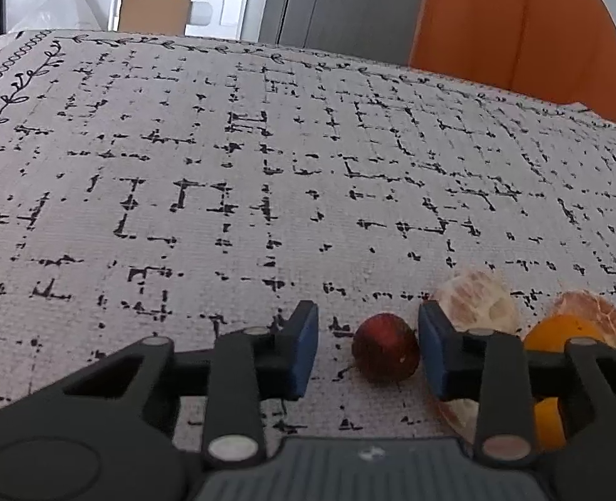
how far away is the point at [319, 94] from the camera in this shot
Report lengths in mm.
333

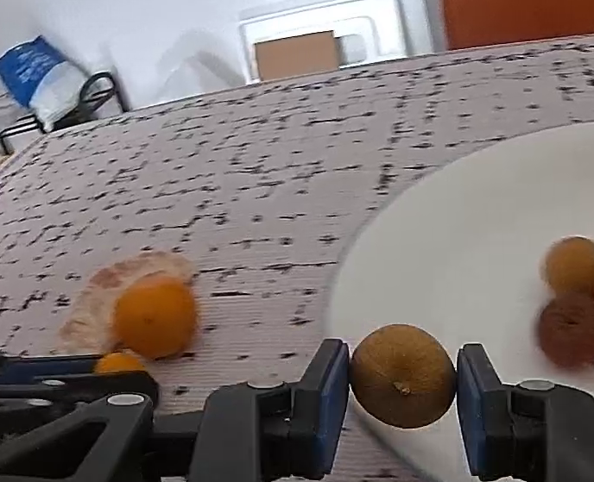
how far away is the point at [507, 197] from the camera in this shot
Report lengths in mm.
267

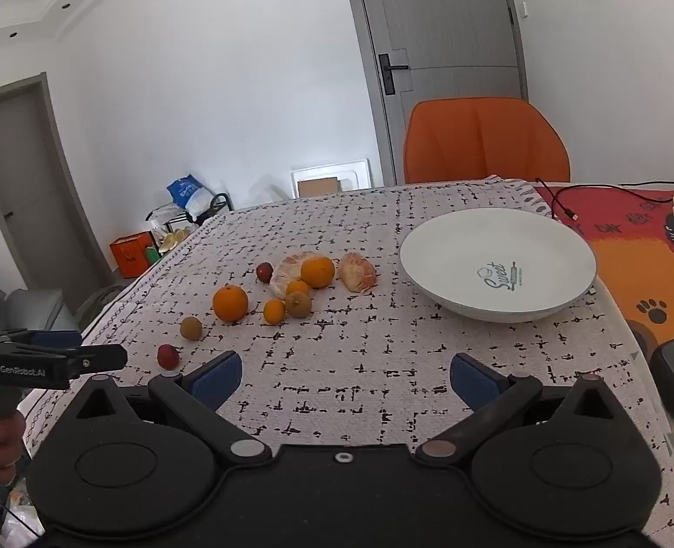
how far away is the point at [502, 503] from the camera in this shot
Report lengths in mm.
37

